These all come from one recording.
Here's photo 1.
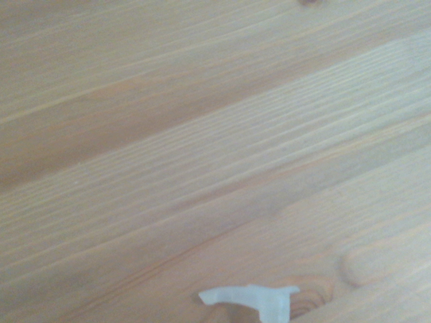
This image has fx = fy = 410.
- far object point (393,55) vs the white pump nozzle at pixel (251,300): Point (393,55)
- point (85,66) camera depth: 0.217 m
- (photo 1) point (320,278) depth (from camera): 0.188 m
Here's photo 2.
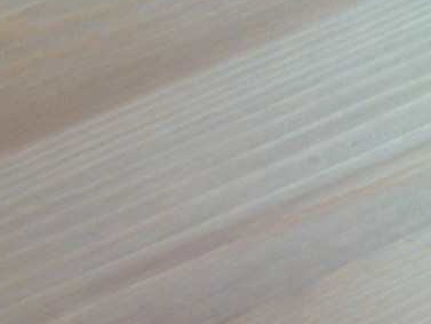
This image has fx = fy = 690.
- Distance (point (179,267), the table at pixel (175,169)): 0.024 m
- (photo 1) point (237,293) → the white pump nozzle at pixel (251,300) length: 0.007 m
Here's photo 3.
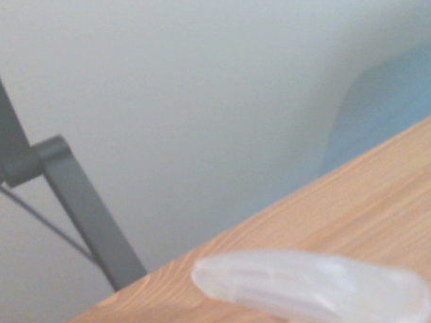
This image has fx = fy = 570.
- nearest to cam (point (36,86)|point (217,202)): Point (36,86)
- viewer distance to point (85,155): 0.685 m
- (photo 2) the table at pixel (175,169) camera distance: 0.168 m
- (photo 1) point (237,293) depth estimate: 0.185 m
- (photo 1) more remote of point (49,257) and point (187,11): Point (187,11)
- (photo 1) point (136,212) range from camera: 0.195 m
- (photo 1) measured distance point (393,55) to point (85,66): 0.165 m
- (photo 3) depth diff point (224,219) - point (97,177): 0.163 m
